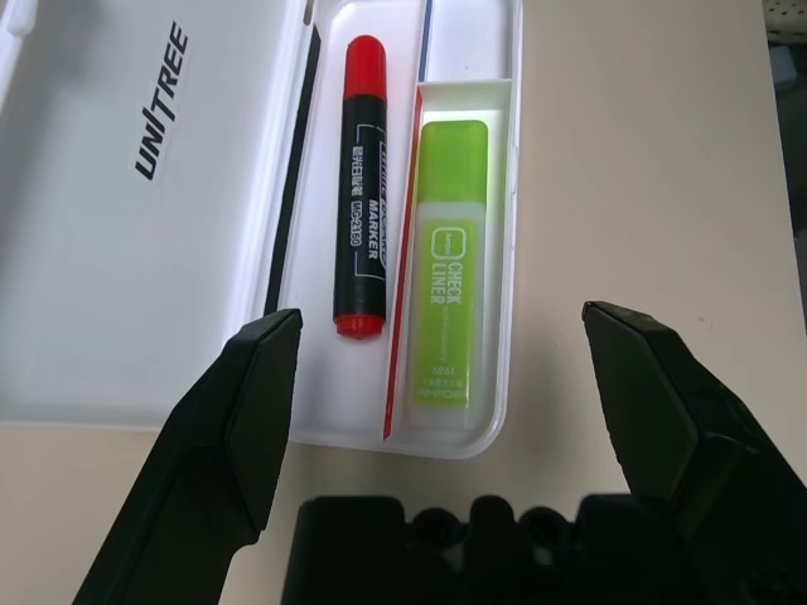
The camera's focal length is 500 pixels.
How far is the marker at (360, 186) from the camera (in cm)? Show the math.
Actual span ≈ 1.7 cm
Edges: (340, 186), (386, 187)
Span in pixels = √((386 - 340)² + (187 - 186)²) = 46 px
Depth = focal length × actual span / span in pixels = 500 × 1.7 / 46 = 18.5 cm
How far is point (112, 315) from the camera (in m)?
0.134
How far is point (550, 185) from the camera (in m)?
0.186
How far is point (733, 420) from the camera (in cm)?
7.5
